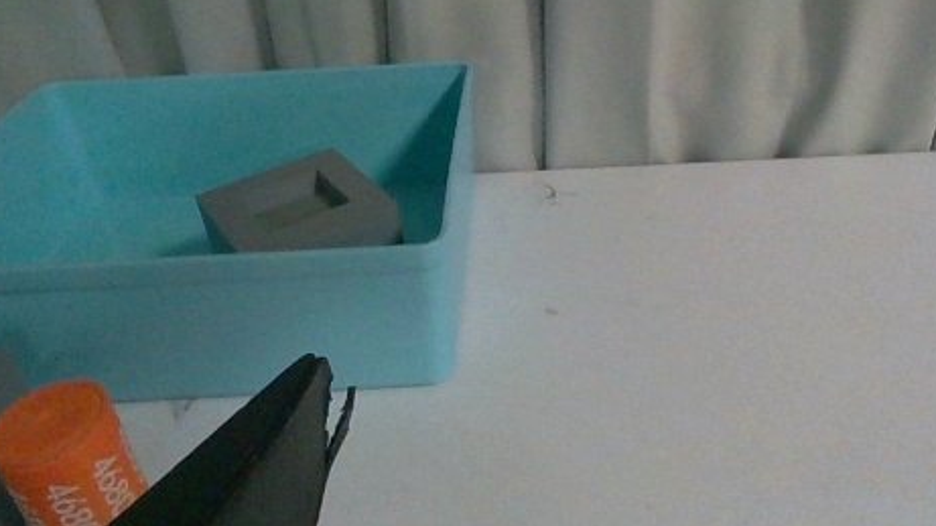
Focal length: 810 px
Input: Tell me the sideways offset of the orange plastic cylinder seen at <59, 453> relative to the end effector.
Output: Just about 209 mm to the left.
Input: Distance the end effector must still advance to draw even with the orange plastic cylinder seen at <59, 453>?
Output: I'd say 147 mm.
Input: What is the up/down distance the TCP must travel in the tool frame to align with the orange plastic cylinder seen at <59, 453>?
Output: 186 mm down in the wrist view.
